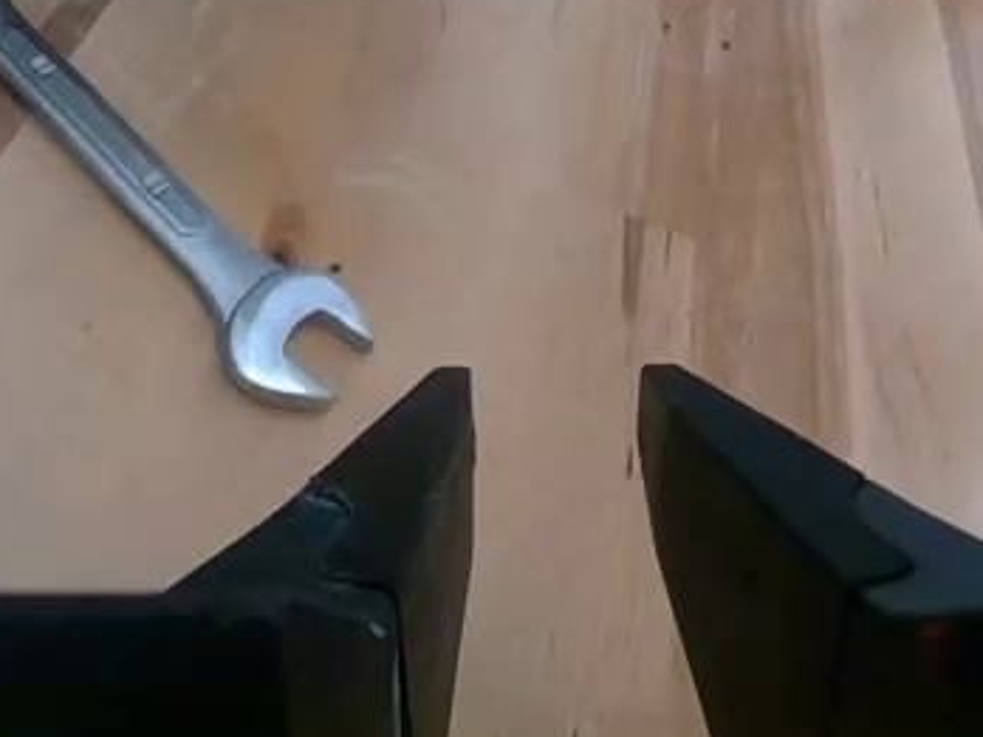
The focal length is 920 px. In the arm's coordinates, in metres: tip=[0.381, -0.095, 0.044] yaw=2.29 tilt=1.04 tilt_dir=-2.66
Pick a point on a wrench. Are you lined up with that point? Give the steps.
Wrench: at (266, 297)
Where the gripper would land if it went straight down: (418, 544)
Error right in the image: about -0.029 m
Error up in the image: about 0.038 m
Image right, in the arm's axes = (cos(yaw), sin(yaw)) = (cos(2.29), sin(2.29)) = (-0.659, 0.752)
Image up, in the arm's axes = (-sin(yaw), cos(yaw)) = (-0.752, -0.659)
Move = error right * image right + error up * image up = -0.029 * (-0.659, 0.752) + 0.038 * (-0.752, -0.659) = (-0.009, -0.047) m
Target = tip + move = (0.381, -0.095) + (-0.009, -0.047) = (0.372, -0.142) m
Distance to move = sqrt((-0.009)^2 + (-0.047)^2) = 0.048 m
Lined up (within 0.02 m)? 0.048 >= 0.02, so no
